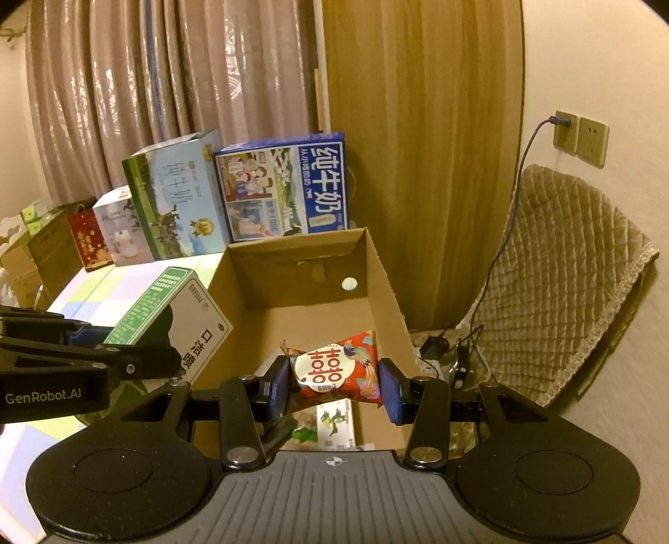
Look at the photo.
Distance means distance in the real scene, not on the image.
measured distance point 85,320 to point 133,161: 0.358 m
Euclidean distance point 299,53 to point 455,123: 0.933 m
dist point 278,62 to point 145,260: 1.114 m
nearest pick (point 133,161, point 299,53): point 133,161
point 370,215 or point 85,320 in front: point 85,320
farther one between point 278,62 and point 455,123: point 278,62
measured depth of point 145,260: 0.682 m
